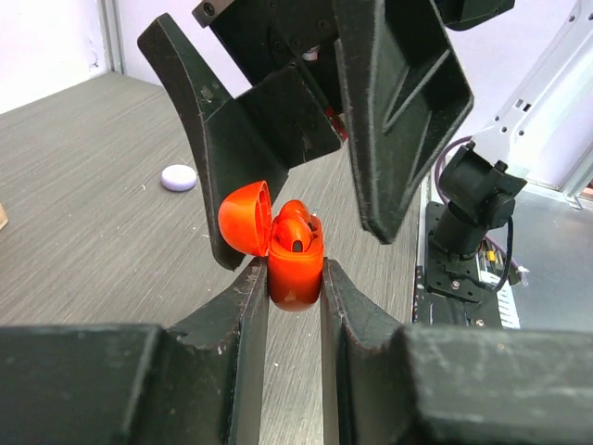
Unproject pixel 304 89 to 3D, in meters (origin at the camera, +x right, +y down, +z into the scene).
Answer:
(0.004, -0.064, 0.174)

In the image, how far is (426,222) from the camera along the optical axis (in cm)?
55.3

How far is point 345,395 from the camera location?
0.066m

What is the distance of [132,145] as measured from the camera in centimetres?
59.4

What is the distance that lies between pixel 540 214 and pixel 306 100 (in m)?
0.637

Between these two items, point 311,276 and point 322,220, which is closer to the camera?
point 311,276

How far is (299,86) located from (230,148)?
1.76 inches

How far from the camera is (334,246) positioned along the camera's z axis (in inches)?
19.27

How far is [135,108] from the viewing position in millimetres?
692

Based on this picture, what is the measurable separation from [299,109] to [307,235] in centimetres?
8.2

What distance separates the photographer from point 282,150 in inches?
8.02

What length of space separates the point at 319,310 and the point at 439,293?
15.9cm

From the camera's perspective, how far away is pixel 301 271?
124 millimetres

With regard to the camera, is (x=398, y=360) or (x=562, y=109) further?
(x=562, y=109)

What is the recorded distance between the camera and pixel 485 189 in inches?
16.20

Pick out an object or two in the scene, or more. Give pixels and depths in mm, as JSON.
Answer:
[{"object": "open orange-red charging case", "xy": [298, 253], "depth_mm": 124}]

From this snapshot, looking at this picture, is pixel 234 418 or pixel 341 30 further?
pixel 341 30

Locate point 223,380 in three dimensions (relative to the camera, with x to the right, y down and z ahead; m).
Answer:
(-0.011, 0.025, 0.057)
